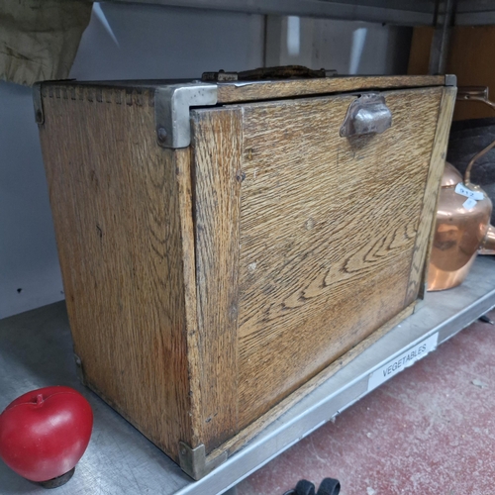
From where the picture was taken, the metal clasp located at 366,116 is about 87.5 centimeters away.
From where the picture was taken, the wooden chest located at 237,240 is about 77.9 centimeters away.
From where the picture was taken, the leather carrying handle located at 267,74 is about 88.6 centimeters away.
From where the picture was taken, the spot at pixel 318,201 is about 87.1 centimeters away.
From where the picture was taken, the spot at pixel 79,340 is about 94.6 centimeters away.
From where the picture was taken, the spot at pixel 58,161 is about 84.2 centimeters away.
